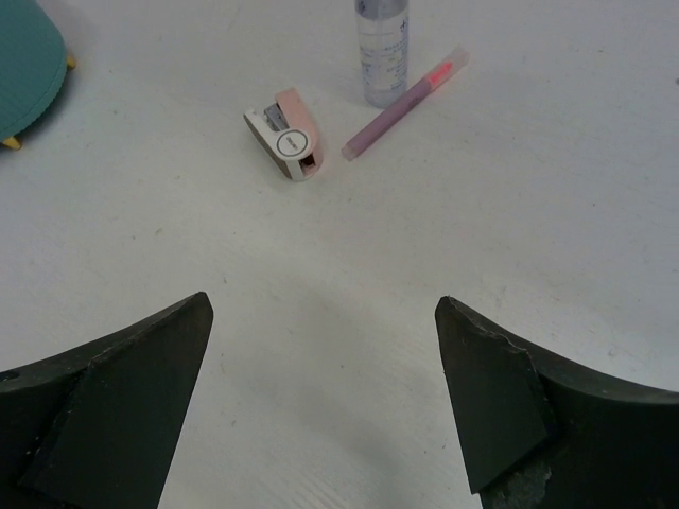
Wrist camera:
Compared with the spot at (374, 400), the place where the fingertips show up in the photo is higher.
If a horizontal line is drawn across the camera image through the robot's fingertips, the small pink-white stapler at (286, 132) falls above it.
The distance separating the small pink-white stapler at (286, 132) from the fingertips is 16.7 centimetres.
